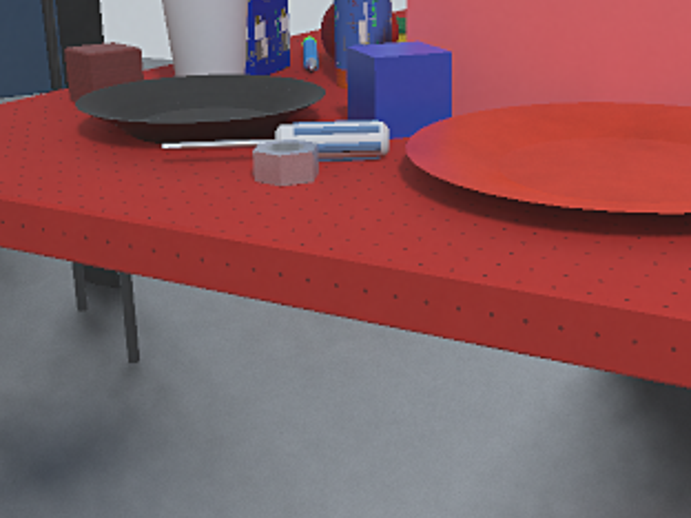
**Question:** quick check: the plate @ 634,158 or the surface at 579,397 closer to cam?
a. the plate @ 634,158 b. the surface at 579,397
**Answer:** a

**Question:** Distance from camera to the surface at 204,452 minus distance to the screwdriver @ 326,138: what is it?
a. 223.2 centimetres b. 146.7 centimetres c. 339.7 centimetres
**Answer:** b

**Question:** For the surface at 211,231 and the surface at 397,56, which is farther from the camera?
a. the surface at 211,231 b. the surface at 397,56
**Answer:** b

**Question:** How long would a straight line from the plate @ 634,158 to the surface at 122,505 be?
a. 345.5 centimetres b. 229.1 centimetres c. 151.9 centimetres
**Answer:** c

